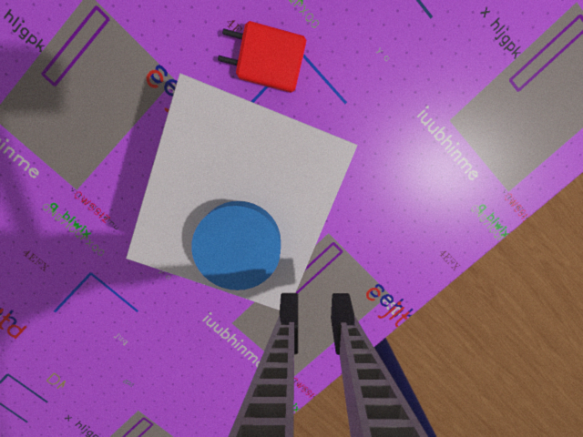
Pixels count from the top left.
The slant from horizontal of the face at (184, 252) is 0 degrees.
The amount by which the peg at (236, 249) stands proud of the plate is 17 millimetres.
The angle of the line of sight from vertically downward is 14 degrees.
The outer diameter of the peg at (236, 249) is 55 millimetres.
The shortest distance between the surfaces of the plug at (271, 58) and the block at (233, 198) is 17 millimetres.
